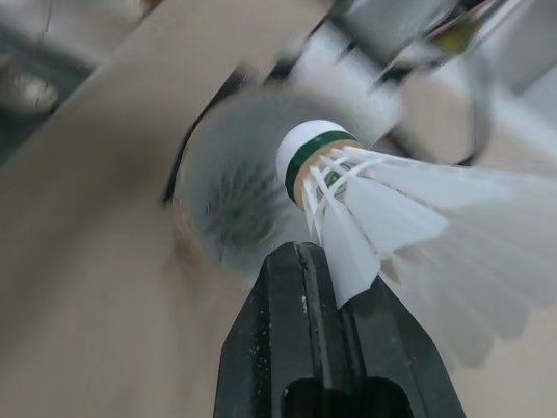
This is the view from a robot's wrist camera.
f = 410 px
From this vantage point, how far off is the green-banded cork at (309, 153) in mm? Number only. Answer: 103
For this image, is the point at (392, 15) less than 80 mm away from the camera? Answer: No
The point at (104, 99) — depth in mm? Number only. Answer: 277
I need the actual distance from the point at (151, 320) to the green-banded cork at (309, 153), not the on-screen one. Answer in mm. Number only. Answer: 150
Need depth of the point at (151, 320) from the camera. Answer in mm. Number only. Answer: 211
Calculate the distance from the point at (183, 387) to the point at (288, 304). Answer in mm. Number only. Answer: 161
